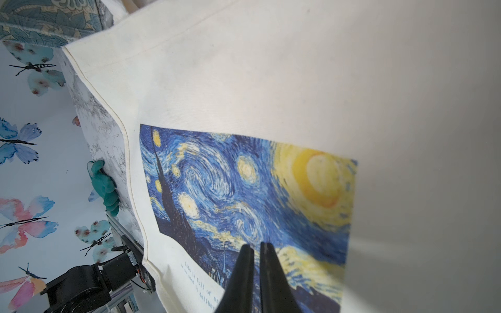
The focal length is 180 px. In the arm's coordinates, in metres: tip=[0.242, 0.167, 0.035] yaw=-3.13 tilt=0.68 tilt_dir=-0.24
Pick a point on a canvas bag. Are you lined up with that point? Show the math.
Canvas bag: pixel (369, 82)
Where the gripper would land if lowered straight down: (275, 231)
Error right in the image ~ 0.038 m
Error up in the image ~ 0.082 m
Image right, in the arm's axes = (cos(yaw), sin(yaw)) = (cos(-3.13), sin(-3.13)) = (-1.000, -0.012)
Image up, in the arm's axes = (-sin(yaw), cos(yaw)) = (0.012, -1.000)
Move = error right * image right + error up * image up = 0.038 * (-1.000, -0.012) + 0.082 * (0.012, -1.000) = (-0.037, -0.082) m
New position = tip + move = (0.242, 0.167) + (-0.037, -0.082) = (0.205, 0.085) m
Distance to move = sqrt((-0.037)**2 + (-0.082)**2) = 0.090 m
Lined up (within 0.02 m)? 0.090 >= 0.02, so no
